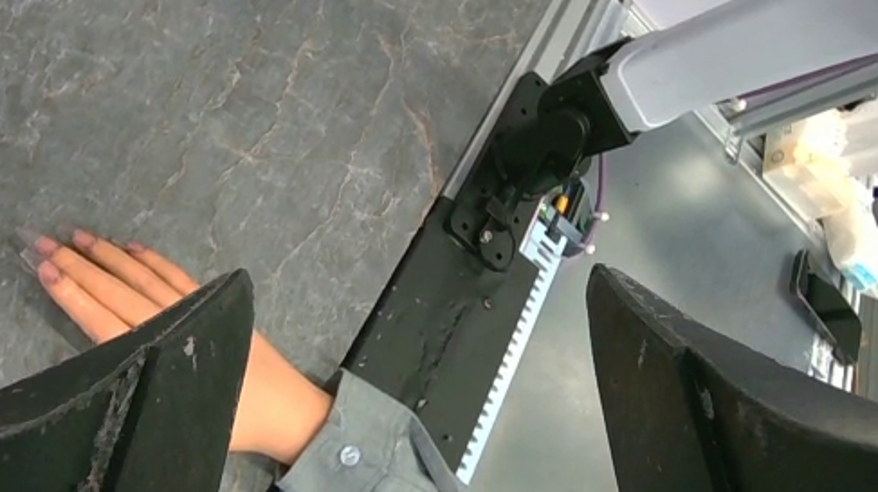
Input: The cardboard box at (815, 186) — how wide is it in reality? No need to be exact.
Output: I'd put it at 6 centimetres.
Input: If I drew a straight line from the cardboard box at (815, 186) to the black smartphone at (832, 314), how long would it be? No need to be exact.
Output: Somewhere around 16 centimetres.
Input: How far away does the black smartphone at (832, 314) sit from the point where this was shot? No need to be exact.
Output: 86 centimetres, roughly.
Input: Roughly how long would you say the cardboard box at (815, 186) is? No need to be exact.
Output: It's about 14 centimetres long.
